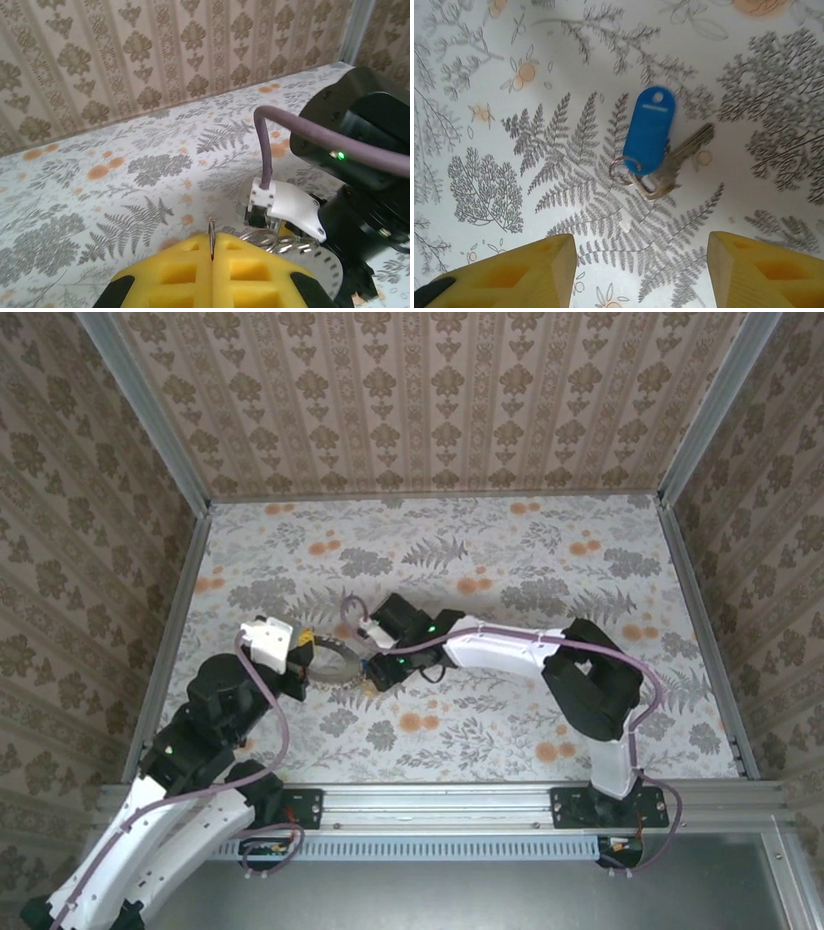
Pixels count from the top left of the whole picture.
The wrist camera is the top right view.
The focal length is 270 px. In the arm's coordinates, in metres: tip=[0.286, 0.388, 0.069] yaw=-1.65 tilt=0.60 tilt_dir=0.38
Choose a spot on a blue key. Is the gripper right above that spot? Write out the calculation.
Blue key: at (653, 131)
Spot straight below the gripper: (670, 217)
Error right in the image ≈ -0.007 m
Error up in the image ≈ 0.046 m
Image right, in the arm's axes = (cos(yaw), sin(yaw)) = (cos(-1.65), sin(-1.65)) = (-0.079, -0.997)
Image up, in the arm's axes = (-sin(yaw), cos(yaw)) = (0.997, -0.079)
Move = error right × image right + error up × image up = -0.007 × (-0.079, -0.997) + 0.046 × (0.997, -0.079) = (0.046, 0.003) m
New position = tip + move = (0.286, 0.388) + (0.046, 0.003) = (0.332, 0.391) m
Distance to move = √(0.046² + 0.003²) = 0.046 m
Lined up (within 0.02 m)? 0.046 ≥ 0.02, so no
